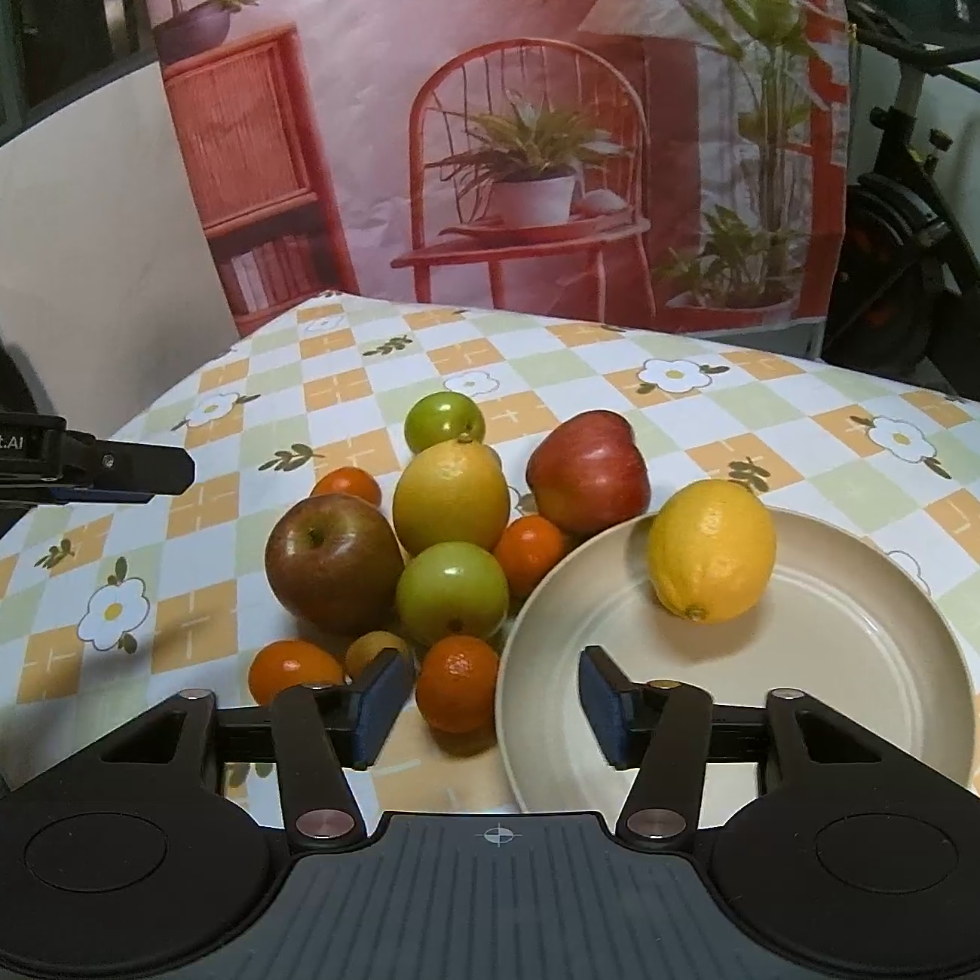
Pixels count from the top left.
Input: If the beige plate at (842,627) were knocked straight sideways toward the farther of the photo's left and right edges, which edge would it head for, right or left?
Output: Left.
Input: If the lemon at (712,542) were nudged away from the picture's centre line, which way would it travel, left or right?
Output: Right.
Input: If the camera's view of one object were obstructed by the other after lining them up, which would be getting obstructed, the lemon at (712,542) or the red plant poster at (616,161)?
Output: The red plant poster.
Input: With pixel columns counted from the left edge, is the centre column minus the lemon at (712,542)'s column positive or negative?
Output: Negative.
